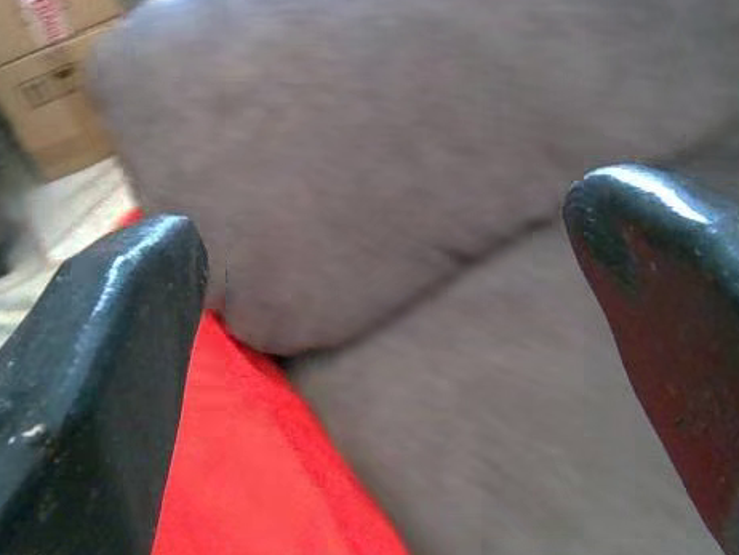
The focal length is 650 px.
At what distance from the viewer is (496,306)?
1.373ft

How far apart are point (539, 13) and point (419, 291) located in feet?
0.658

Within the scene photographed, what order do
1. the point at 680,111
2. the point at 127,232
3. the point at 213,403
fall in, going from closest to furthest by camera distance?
the point at 127,232 < the point at 213,403 < the point at 680,111

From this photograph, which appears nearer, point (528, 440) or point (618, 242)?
point (618, 242)

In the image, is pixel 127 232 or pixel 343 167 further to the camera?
pixel 343 167

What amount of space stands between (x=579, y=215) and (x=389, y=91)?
0.300m

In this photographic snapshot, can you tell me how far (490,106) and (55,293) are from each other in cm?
37.2

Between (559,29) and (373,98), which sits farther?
(559,29)

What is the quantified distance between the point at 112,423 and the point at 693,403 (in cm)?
6.5

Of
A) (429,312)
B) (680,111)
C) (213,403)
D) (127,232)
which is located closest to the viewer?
(127,232)

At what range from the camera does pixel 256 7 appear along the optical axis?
0.392m

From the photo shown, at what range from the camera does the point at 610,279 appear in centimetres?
9.6

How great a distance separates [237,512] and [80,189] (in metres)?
0.936

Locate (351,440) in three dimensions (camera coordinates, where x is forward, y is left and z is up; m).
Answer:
(0.397, 0.013, -0.099)

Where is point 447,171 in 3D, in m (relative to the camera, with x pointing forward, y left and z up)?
(0.396, -0.046, 0.065)

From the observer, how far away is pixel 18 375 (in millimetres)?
58

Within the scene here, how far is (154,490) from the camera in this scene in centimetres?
7.6

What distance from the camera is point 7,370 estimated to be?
59 mm

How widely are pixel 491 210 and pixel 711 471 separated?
35.0 centimetres

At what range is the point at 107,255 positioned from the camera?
73mm

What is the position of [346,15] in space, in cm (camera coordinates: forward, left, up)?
(39.2, 1.5, 16.2)

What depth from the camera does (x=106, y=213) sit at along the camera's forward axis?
1068mm

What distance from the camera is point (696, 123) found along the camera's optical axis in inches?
19.54
